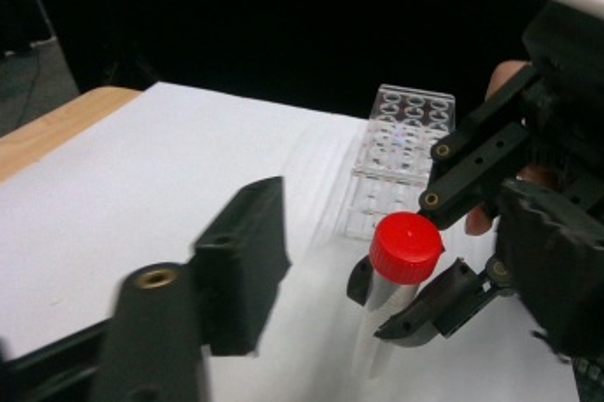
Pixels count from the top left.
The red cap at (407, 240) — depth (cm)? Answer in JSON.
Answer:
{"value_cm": 11.7}
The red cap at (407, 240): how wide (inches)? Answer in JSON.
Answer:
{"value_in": 0.8}
